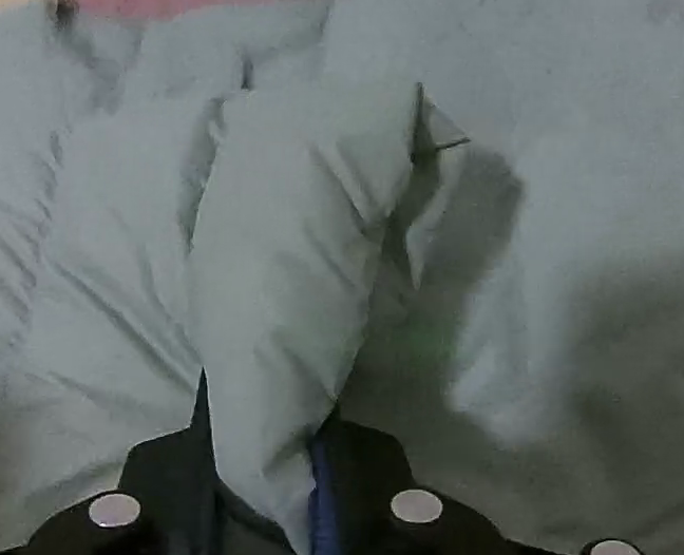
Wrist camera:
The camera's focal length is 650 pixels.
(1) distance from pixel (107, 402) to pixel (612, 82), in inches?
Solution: That's roughly 6.8 in.
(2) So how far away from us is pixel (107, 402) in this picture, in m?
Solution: About 0.144 m from the camera.
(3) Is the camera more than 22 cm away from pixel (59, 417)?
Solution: no
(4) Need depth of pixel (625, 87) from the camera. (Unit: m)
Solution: About 0.183 m.
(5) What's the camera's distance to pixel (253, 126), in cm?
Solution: 12.6 cm from the camera.
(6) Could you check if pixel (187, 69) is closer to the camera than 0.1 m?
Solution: no
